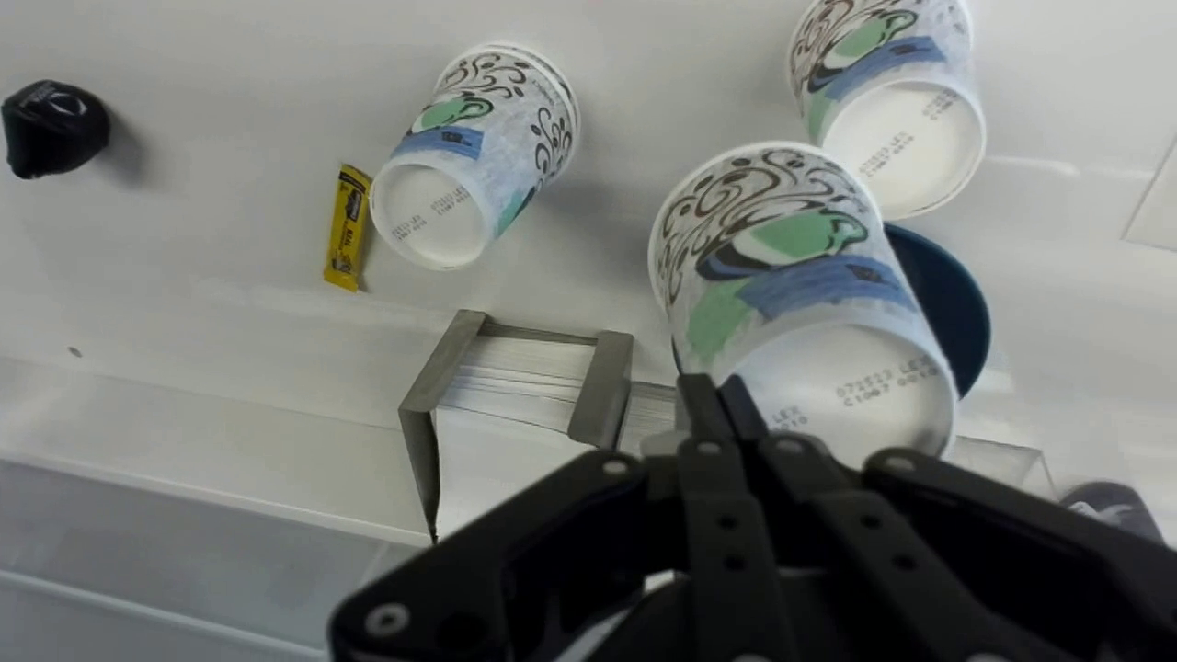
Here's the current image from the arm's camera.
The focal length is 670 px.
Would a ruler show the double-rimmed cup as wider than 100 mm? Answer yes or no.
No
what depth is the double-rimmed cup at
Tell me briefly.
The camera is 319 mm from the double-rimmed cup.
